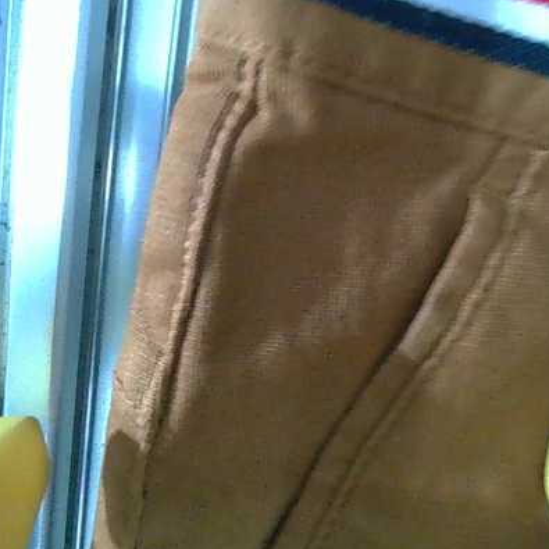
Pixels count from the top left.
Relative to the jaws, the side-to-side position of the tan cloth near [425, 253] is 2.1 cm to the right.
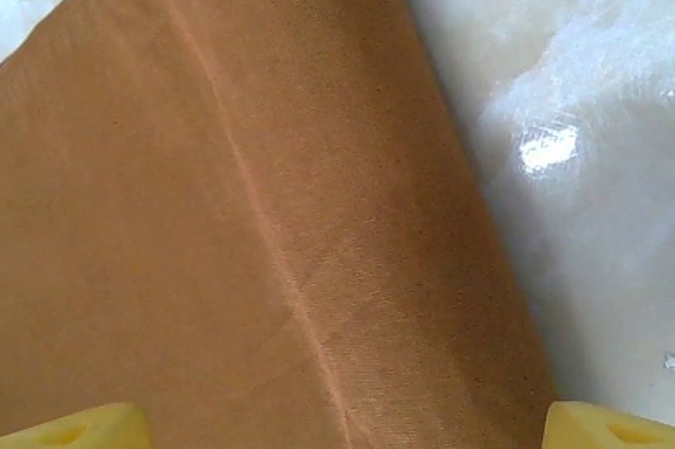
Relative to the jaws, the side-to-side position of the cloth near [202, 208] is 4.6 cm to the left.
